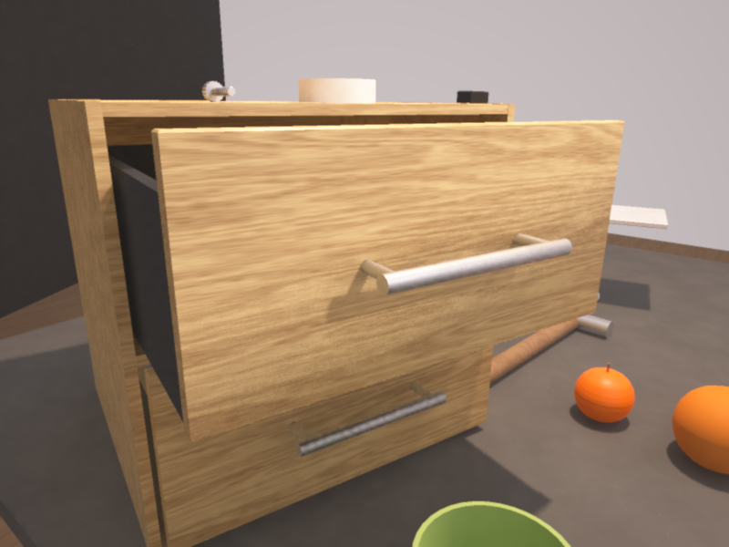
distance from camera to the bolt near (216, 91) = 37.9 centimetres
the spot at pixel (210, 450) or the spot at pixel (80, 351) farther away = the spot at pixel (80, 351)
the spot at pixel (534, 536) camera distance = 30.4 centimetres
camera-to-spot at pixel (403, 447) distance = 50.4 centimetres
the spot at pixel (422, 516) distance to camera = 44.9 centimetres
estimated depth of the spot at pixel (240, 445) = 40.4 centimetres
